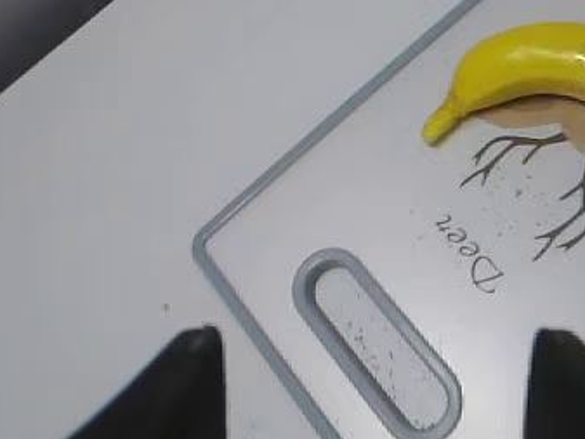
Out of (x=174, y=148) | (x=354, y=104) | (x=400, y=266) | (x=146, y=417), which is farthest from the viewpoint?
(x=174, y=148)

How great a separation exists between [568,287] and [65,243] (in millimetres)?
291

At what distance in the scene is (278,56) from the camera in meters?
0.50

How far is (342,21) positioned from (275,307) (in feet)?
0.56

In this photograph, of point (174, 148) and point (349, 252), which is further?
point (174, 148)

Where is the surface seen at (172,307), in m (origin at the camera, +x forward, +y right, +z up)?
(0.479, -0.065, -0.048)

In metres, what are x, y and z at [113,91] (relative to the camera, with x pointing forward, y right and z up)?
(0.538, -0.111, 0.080)

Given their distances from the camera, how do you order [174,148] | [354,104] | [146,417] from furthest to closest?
[174,148], [354,104], [146,417]

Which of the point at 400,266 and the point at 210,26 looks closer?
the point at 400,266

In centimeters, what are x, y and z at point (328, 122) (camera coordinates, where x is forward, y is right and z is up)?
(47.2, 2.0, 5.4)

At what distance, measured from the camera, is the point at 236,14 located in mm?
520

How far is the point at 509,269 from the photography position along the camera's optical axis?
0.41m

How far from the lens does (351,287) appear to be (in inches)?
17.36

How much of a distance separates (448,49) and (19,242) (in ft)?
0.92

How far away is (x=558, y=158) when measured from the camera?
41.6 centimetres

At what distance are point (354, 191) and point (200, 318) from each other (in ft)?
0.35

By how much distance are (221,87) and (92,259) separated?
12.5cm

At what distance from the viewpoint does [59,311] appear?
1.660 feet

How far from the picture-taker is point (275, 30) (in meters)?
0.51

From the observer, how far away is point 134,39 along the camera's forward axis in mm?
544

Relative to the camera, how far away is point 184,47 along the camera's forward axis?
52.7cm

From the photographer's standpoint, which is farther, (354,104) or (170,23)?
(170,23)

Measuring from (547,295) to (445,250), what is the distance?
0.06 meters
